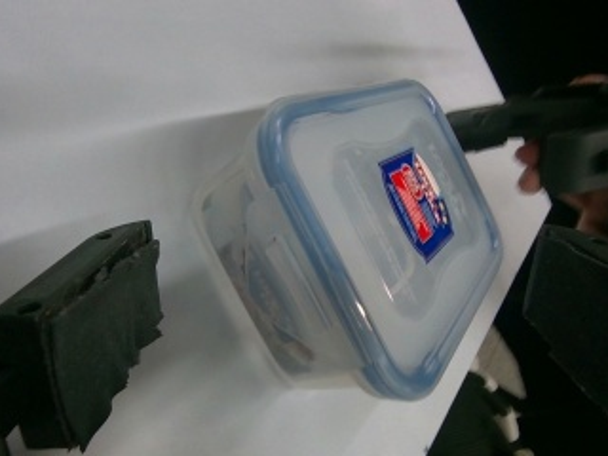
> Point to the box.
(358, 217)
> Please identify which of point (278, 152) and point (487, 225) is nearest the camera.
Point (278, 152).
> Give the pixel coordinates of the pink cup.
I can't find the pink cup in this picture.
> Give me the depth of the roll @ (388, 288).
I can't tell, because I don't see any roll.
